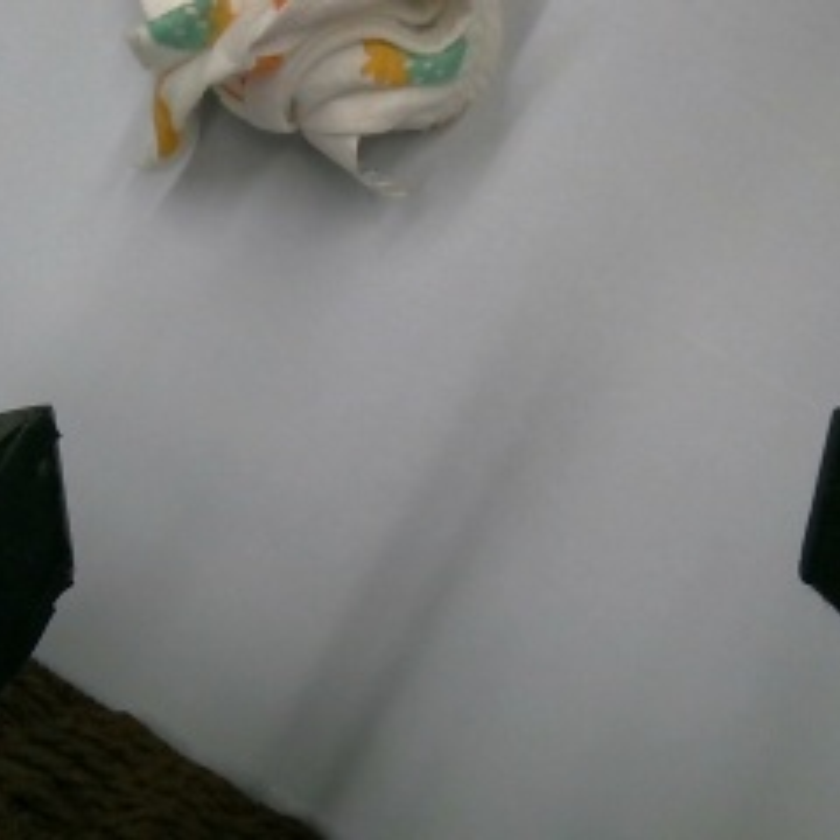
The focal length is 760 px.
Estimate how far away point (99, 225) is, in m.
0.21
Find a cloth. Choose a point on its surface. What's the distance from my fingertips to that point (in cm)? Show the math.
Where the fingertips would meet: pixel (446, 433), depth ≈ 11.2 cm
Cloth: pixel (344, 71), depth ≈ 17.5 cm
Forward = object depth - fingertip depth = 17.5 - 11.2 = 6.3 cm
Right of the fingertips ≈ -1.8 cm
Down from the fingertips ≈ -8.3 cm
Total distance = √(forward² + right² + down²) = √(6.3² + (-1.8)² + (-8.3)²) = 10.6 cm
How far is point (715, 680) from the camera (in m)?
0.19
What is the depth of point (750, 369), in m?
0.20
